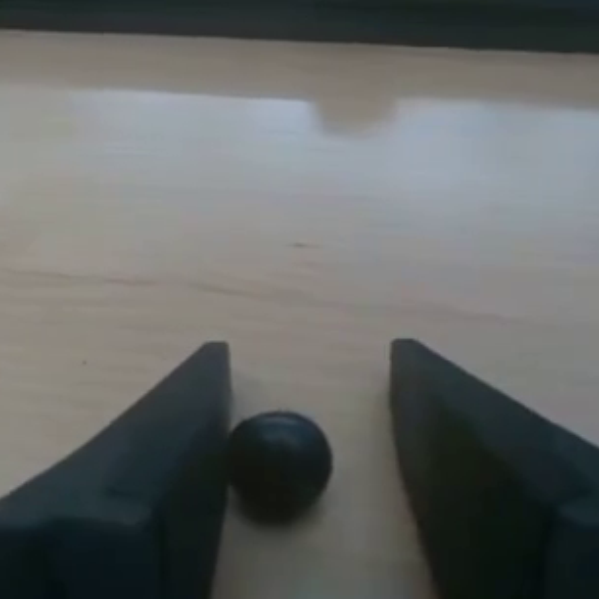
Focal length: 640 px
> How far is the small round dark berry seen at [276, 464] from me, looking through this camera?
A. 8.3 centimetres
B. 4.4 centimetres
A
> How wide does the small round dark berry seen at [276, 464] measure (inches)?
0.5 inches
